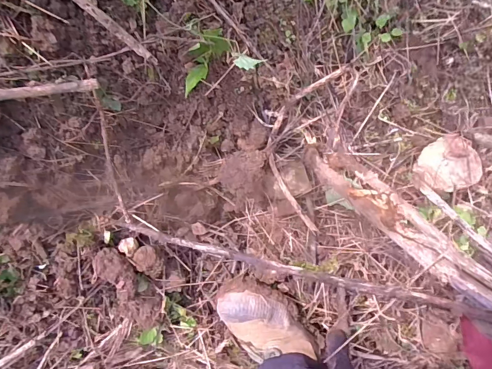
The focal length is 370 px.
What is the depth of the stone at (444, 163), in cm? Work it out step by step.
Endpoints: (412, 169), (483, 169)
Real span ≈ 10.6 cm
Apparent span = 483 − 412 = 71 px
Depth = focal length × real span / apparent span = 370 × 10.6 / 71 = 55.2 cm
